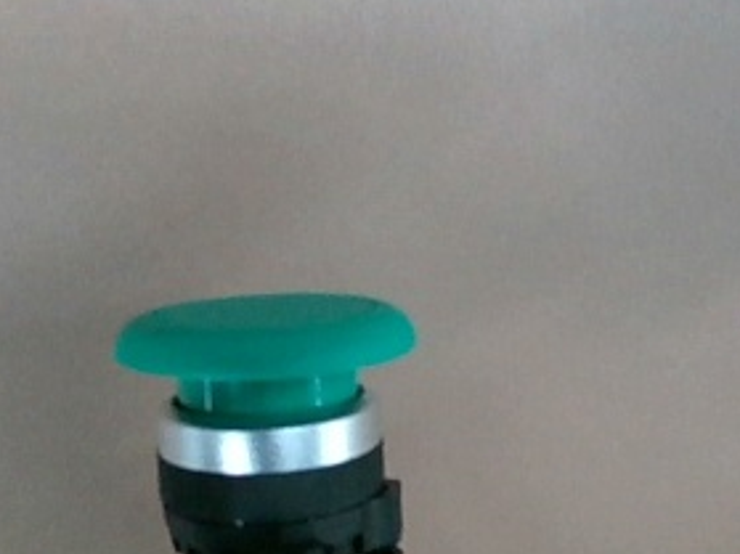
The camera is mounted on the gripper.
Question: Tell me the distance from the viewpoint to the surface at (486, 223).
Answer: about 26.8 centimetres

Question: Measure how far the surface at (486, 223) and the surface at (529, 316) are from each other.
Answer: about 2.8 centimetres

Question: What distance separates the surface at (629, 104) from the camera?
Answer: about 26.1 centimetres

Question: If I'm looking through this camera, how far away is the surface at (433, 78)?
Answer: about 25.7 centimetres

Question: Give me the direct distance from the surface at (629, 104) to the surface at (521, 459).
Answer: about 10.1 centimetres

